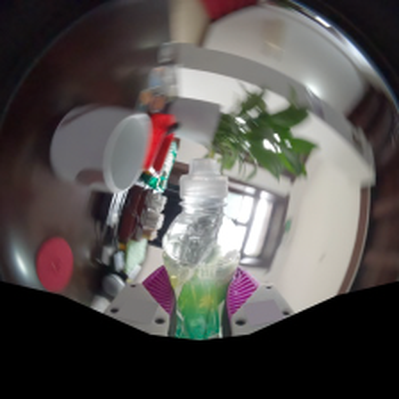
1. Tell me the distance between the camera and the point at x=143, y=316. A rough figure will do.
About 0.06 m
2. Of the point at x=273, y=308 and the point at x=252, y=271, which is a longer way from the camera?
The point at x=252, y=271
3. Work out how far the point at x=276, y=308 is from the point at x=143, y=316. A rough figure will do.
About 0.07 m
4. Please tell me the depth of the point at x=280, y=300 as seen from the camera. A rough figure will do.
About 0.07 m
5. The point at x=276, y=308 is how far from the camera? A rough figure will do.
About 0.06 m
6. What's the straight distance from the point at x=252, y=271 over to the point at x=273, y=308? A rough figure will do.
About 3.68 m
